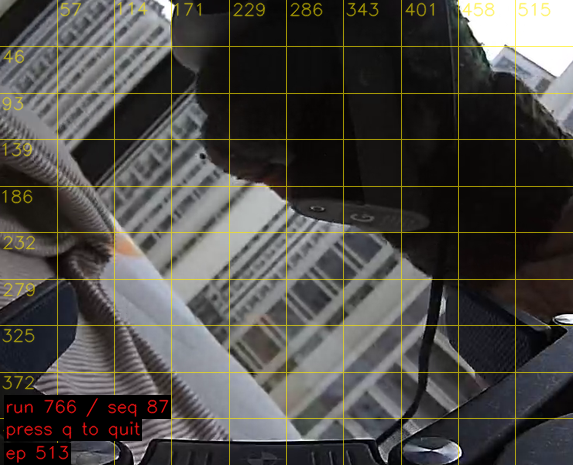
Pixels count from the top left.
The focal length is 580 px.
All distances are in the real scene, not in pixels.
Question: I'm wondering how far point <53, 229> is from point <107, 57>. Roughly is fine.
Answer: Somewhere around 1.3m.

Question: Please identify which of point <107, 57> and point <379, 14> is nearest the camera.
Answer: Point <379, 14> is nearer.

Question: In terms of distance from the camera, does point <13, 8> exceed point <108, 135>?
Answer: yes

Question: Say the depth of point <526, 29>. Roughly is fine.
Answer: Close to 1.3m.

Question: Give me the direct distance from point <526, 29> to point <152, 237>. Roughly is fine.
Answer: Roughly 1.0m in a straight line.

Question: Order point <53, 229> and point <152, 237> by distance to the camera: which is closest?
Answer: Point <53, 229> is in front.

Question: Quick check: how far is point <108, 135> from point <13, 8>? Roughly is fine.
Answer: About 0.7m.

